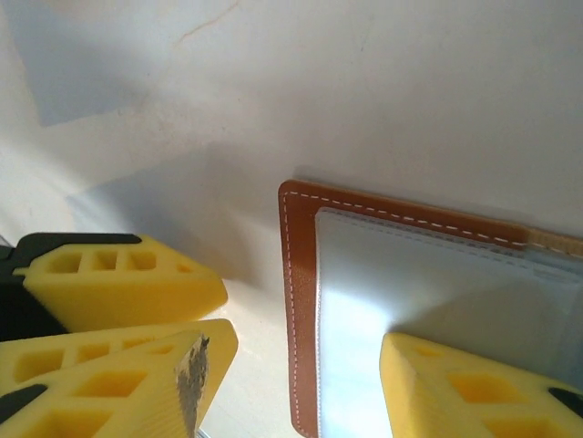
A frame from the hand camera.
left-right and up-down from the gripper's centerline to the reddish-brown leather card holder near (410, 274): 1.1 inches right / 0.9 inches up.
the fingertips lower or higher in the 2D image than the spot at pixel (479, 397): Higher.
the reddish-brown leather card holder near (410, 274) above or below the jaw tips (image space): Above.
